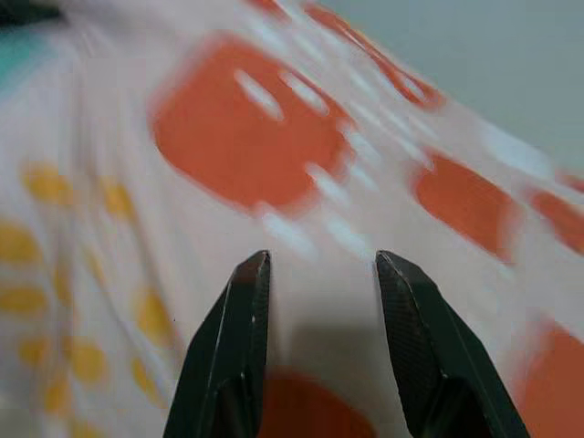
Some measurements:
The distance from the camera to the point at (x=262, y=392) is 0.078 m.
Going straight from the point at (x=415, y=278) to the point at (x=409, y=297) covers 0.007 m.
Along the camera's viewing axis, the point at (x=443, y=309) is 0.079 m out.
